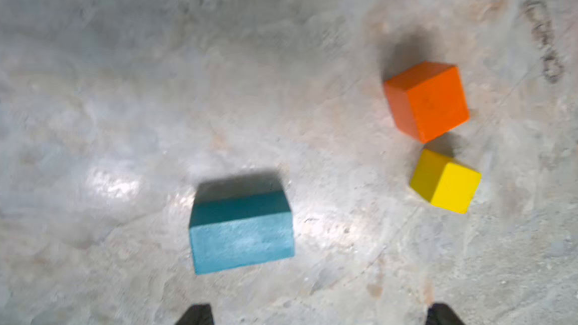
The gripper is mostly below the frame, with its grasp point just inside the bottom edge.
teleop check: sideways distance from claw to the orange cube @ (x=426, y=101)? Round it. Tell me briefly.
About 5 centimeters right.
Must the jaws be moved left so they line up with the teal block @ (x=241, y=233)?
Yes.
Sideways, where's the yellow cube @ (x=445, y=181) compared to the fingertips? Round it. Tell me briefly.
Roughly 7 centimeters right for the yellow cube @ (x=445, y=181).
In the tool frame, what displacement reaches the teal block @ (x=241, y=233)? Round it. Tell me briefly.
You'd move 4 centimeters left, 3 centimeters down and 6 centimeters forward.
